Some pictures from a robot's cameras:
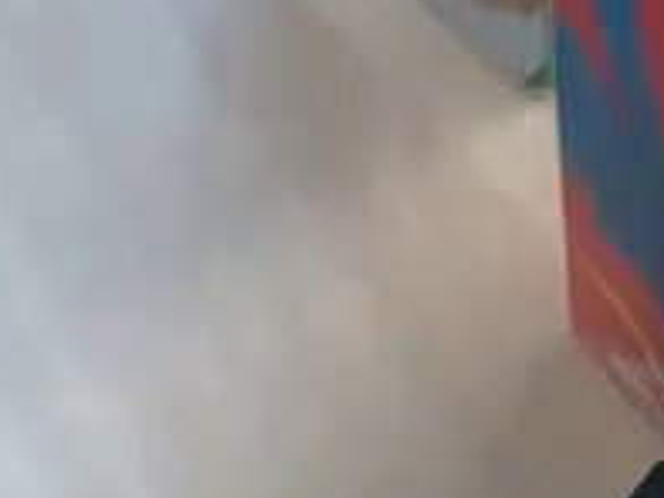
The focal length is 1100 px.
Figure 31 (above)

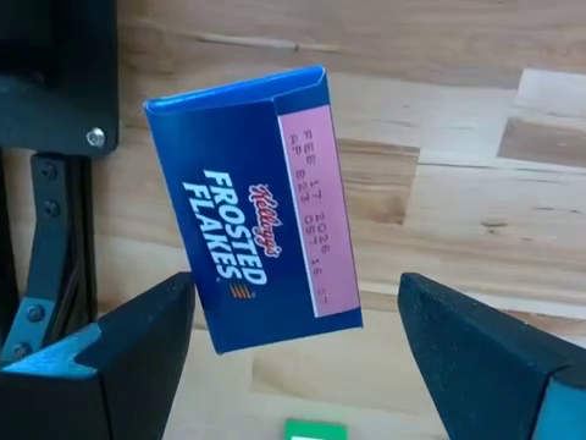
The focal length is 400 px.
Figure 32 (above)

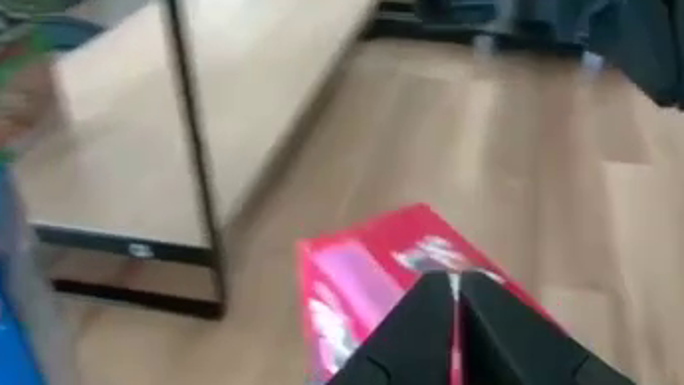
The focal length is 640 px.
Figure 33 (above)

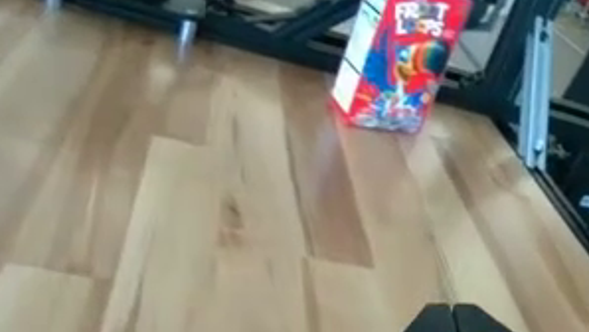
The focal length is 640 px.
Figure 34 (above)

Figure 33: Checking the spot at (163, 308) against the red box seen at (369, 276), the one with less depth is the red box seen at (369, 276).
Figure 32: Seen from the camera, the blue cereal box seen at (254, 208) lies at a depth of 9 cm.
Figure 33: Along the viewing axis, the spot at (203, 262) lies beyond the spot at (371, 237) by 12 cm.
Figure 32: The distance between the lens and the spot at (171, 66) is 20 cm.
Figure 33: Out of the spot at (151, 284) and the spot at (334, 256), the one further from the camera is the spot at (151, 284).
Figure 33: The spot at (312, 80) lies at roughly 47 cm from the camera.
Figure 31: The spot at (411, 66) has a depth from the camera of 17 cm.
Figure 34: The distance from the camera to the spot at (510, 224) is 45 cm.
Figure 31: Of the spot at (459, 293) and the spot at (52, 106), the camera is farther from the spot at (52, 106).
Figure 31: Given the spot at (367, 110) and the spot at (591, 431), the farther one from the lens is the spot at (367, 110).
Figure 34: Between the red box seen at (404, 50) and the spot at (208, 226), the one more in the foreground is the spot at (208, 226).
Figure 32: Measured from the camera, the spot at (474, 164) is 21 cm away.
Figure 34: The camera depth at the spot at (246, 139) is 46 cm.
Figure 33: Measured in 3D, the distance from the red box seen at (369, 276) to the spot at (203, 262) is 16 cm.
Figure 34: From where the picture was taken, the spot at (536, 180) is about 54 cm away.
